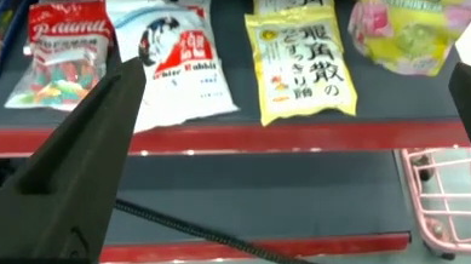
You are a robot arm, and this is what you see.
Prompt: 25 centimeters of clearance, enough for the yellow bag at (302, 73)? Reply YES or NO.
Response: YES

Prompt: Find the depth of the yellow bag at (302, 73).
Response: The yellow bag at (302, 73) is at a depth of 52.8 centimeters.

